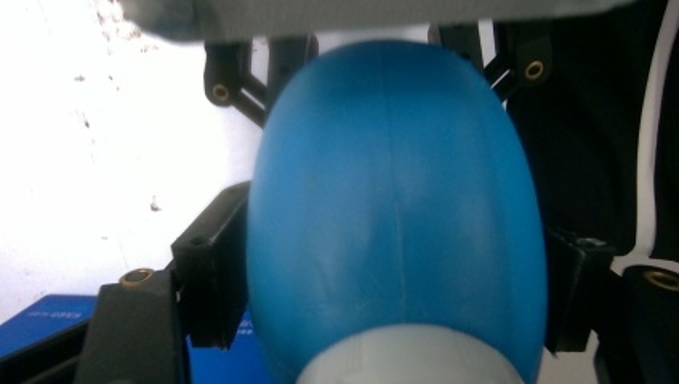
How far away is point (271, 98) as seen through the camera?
10.6 cm

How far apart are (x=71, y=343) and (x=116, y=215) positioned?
25.3 centimetres

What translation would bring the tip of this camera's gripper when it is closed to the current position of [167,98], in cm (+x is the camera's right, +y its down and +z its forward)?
(-12.9, -7.3, 12.7)

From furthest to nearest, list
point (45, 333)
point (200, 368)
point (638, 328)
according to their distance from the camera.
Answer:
point (45, 333) > point (200, 368) > point (638, 328)

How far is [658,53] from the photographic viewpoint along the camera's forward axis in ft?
0.89

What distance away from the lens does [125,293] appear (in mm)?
65

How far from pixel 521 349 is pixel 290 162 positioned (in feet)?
0.18

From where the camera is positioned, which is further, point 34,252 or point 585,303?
point 34,252

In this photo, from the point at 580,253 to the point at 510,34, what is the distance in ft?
0.21

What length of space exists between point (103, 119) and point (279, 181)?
246mm

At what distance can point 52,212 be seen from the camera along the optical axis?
28.2 cm

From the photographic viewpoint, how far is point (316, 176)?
6.5 cm

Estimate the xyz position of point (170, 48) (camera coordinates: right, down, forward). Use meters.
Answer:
(-0.112, -0.095, 0.228)

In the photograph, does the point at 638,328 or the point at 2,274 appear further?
the point at 2,274

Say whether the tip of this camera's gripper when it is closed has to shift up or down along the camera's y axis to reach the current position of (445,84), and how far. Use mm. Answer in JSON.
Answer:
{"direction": "up", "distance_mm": 30}

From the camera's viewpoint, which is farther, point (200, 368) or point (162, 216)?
point (162, 216)

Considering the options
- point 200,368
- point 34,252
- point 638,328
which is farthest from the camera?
point 34,252

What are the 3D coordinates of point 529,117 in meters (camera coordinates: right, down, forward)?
(0.188, -0.075, 0.344)

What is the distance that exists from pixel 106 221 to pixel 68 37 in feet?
0.45

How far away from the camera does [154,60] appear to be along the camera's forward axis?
0.761 ft

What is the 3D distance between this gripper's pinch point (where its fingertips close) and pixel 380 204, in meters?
0.05

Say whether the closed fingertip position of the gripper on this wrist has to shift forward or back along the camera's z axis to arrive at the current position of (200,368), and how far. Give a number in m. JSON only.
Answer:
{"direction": "forward", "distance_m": 0.115}

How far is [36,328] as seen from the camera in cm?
27.1

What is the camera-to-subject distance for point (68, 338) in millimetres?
60

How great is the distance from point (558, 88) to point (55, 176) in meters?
0.44

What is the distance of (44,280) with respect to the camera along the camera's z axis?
1.011 feet

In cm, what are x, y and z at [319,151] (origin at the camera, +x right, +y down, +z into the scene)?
(-0.4, -0.8, 6.7)
